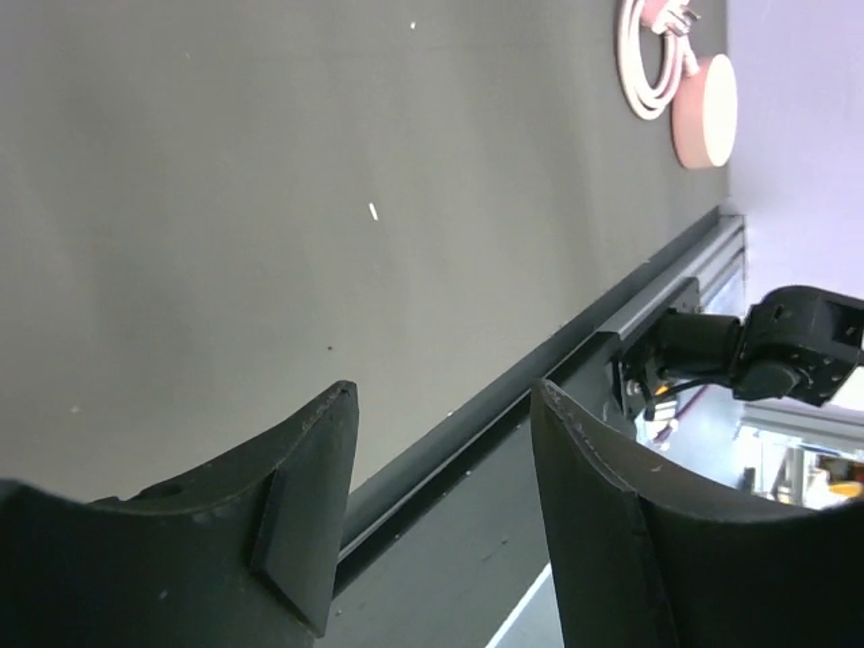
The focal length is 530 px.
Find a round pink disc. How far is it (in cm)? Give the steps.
Pixel: (706, 100)
Edges: (705, 58), (705, 168)
Apparent size = 168 - 58 = 110 px
True size: about 9.7 cm
Depth = focal length * true size / apparent size = 530 * 9.7 / 110 = 46.7 cm
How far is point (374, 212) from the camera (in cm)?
23.9
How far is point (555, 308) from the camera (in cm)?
36.5
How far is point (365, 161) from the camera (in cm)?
23.2
